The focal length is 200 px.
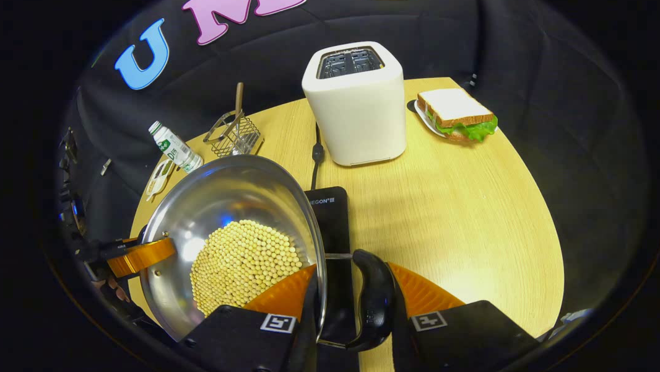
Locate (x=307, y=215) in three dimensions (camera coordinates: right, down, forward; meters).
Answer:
(-0.016, 0.023, 0.138)

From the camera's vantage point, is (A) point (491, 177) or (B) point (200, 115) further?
(B) point (200, 115)

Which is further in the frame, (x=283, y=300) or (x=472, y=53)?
(x=472, y=53)

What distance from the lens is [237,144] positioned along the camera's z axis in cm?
38.4

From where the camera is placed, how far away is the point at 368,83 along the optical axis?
183mm

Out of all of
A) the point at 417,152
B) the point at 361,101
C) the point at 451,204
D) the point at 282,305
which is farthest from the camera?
the point at 417,152

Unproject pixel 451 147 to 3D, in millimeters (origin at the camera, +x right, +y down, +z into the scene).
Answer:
(201, -73, 284)

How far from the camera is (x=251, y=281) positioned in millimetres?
179

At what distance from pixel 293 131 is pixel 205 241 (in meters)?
0.322

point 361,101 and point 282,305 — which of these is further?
point 361,101

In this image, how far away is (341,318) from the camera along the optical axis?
156mm

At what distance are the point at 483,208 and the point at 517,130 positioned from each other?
618 mm

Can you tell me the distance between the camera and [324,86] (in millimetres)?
194

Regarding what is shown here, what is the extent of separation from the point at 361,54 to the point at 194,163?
0.508m

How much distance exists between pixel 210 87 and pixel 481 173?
82.8cm

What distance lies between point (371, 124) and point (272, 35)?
0.521 m

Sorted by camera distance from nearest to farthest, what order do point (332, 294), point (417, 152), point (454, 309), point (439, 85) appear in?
point (454, 309) < point (332, 294) < point (417, 152) < point (439, 85)

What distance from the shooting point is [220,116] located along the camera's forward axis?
66.2cm

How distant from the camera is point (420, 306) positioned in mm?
72

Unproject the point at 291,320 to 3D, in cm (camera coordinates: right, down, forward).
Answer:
(-1.8, 6.4, 6.5)

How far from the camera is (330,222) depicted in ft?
0.743

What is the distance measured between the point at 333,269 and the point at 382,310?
0.377 ft

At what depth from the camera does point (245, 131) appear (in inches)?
16.35
